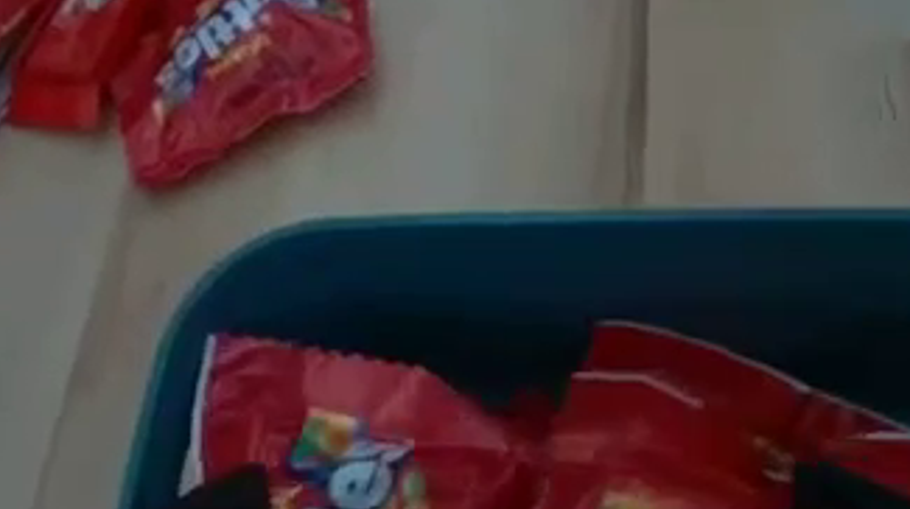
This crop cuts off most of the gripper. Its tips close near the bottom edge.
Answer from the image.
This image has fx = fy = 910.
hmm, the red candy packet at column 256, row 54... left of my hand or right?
left
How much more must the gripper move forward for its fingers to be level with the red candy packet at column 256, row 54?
0.159 metres
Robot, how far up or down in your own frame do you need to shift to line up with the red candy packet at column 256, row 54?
0.043 metres up
